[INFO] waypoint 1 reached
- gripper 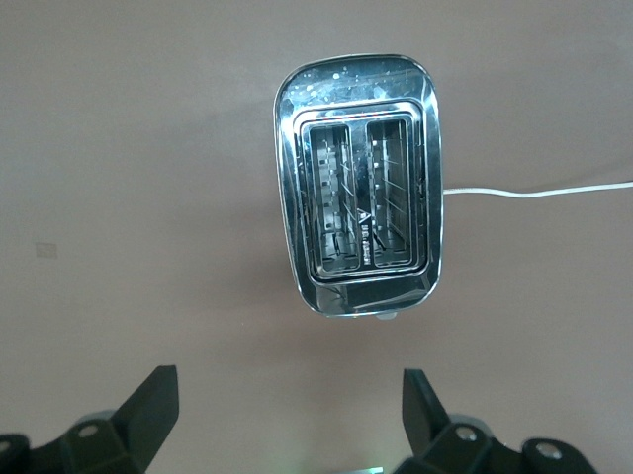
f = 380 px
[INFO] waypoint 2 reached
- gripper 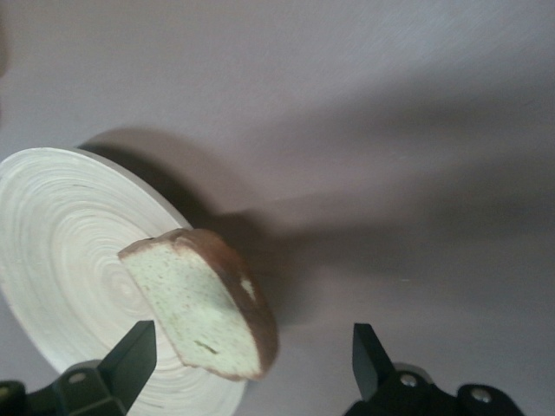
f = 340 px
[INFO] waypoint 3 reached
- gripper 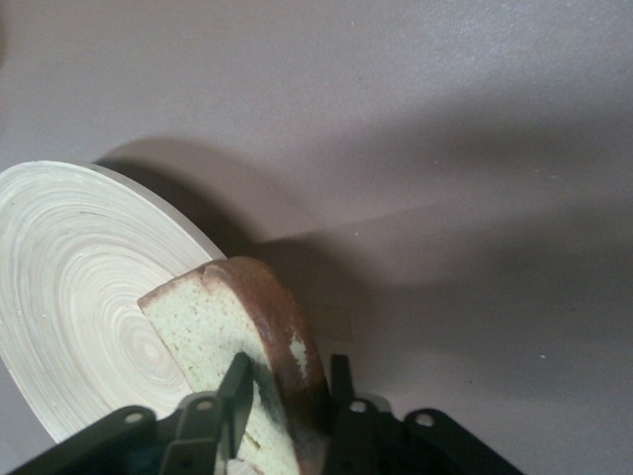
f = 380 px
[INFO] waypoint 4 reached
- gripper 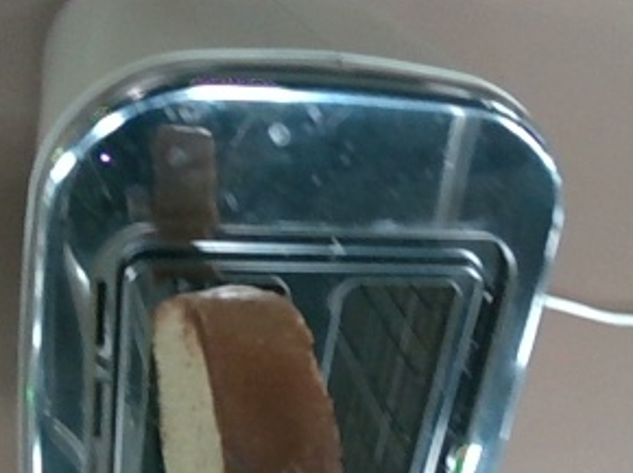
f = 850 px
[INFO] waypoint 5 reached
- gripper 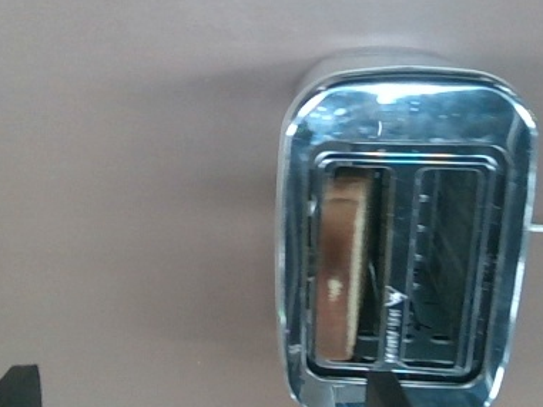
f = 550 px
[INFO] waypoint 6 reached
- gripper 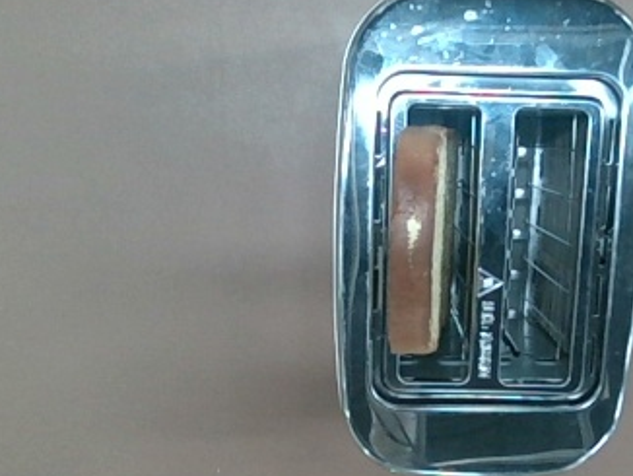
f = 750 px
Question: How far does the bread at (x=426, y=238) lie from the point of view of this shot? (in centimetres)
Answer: Approximately 34.4cm.

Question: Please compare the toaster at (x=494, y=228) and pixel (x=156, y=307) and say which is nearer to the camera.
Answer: It's the toaster at (x=494, y=228).

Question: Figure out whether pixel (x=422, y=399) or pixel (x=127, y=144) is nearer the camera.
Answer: Pixel (x=422, y=399) is closest.

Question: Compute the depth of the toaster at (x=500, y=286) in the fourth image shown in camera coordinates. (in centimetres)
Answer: That's 25.1cm.

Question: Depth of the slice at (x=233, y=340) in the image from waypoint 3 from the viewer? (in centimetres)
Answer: The camera is 15.0cm from the slice at (x=233, y=340) in the image from waypoint 3.

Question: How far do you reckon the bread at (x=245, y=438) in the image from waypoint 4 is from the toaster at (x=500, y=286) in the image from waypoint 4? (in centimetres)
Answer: That's roughly 13.9cm.

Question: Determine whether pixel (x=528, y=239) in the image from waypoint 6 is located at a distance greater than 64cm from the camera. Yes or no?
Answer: no

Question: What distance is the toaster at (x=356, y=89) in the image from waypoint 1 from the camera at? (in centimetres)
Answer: Estimated at 33.8cm.

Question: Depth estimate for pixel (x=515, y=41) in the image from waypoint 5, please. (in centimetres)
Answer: Looks like 48.1cm.

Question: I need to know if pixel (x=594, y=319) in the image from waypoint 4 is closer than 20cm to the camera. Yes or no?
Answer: no

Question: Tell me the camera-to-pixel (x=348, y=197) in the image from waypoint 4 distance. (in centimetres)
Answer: 22.5cm.

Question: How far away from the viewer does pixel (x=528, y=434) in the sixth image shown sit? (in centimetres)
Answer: The depth is 37.7cm.

